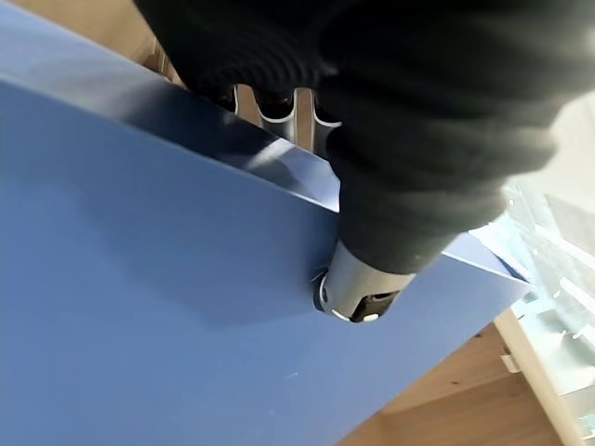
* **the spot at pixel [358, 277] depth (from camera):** 8.7 cm
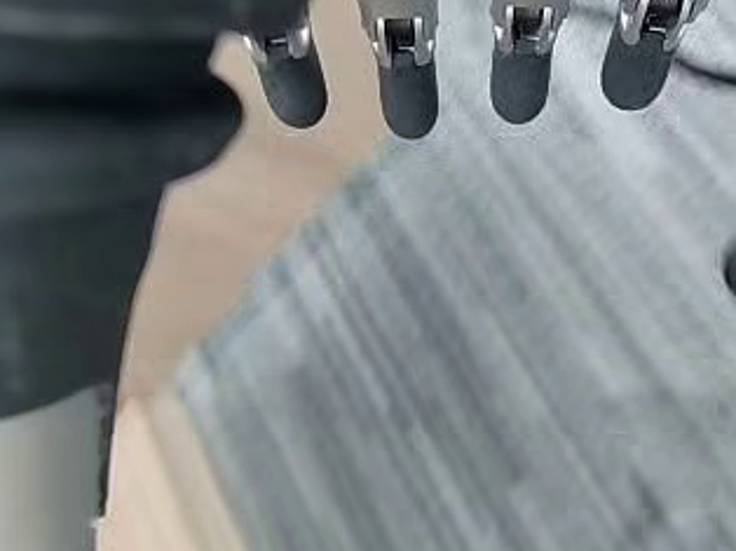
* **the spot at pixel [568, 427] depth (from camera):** 62.7 cm
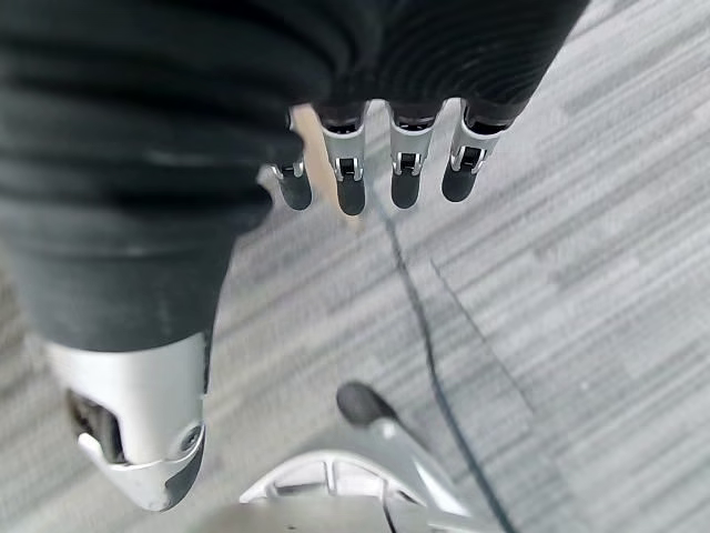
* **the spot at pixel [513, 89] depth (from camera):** 8.6 cm
